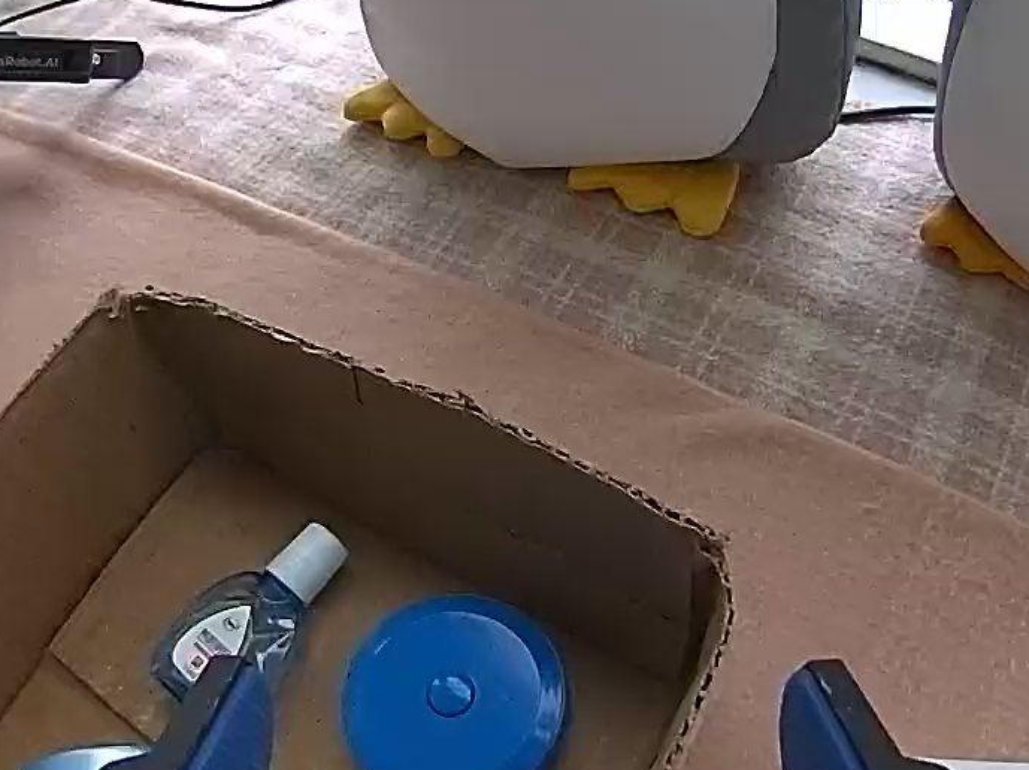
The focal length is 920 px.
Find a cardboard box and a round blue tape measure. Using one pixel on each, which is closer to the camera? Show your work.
Cardboard box: pixel (182, 436), depth ≈ 24.6 cm
Round blue tape measure: pixel (456, 691), depth ≈ 19.2 cm
Depths: 19.2 < 24.6
Closer: round blue tape measure
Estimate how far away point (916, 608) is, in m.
0.216
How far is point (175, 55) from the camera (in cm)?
39.8
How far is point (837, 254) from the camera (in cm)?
28.6
